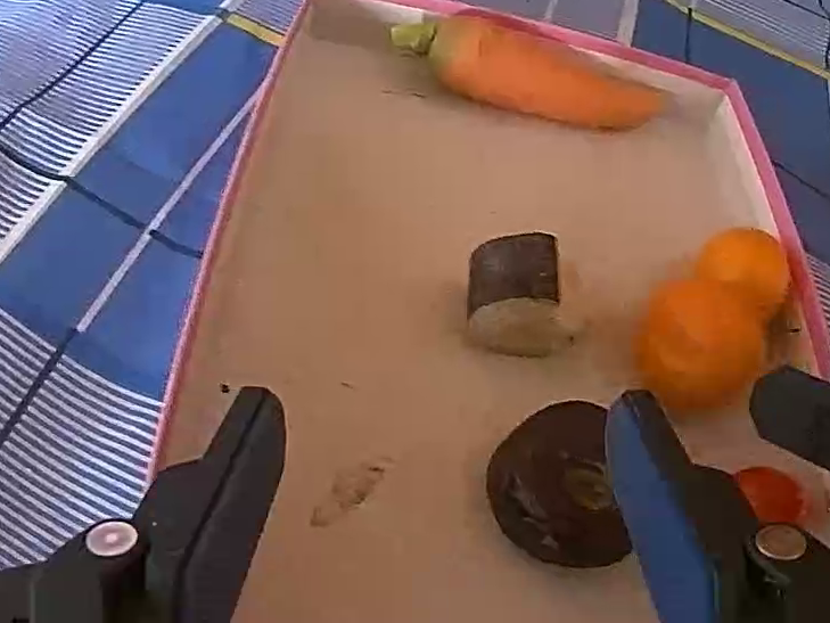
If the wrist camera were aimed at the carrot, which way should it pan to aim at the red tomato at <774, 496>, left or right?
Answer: Right.
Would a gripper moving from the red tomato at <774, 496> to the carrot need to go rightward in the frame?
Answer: No.
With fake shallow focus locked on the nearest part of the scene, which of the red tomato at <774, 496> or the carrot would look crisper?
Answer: The red tomato.
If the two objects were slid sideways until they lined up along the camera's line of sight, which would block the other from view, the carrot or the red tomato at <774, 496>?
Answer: The red tomato.
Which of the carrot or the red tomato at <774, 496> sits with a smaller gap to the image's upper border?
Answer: The carrot.
